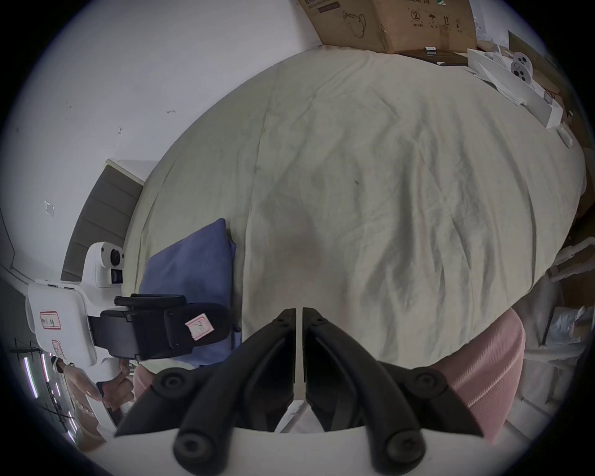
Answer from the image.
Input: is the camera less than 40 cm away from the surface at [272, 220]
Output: Yes.
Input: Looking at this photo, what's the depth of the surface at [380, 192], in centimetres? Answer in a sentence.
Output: From the lens, the surface at [380, 192] is about 16.0 cm away.
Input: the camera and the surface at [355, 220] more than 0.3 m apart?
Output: No.
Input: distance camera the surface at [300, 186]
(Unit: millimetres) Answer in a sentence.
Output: Looking through the camera, the surface at [300, 186] is about 206 mm away.
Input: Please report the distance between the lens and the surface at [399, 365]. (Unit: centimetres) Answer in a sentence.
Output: The camera sees the surface at [399, 365] at a depth of 10.2 cm.
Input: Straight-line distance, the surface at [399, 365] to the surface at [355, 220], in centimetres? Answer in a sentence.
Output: The straight-line distance between the surface at [399, 365] and the surface at [355, 220] is 13.6 cm.
